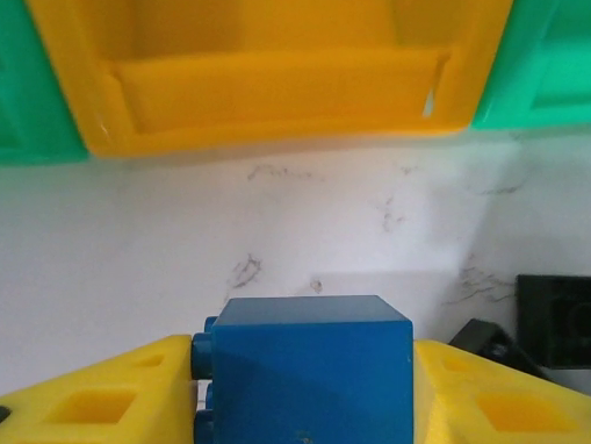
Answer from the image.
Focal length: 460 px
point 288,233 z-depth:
17 cm
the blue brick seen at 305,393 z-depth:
9 cm
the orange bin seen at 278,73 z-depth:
13 cm
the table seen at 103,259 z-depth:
16 cm
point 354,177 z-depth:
17 cm
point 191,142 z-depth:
14 cm
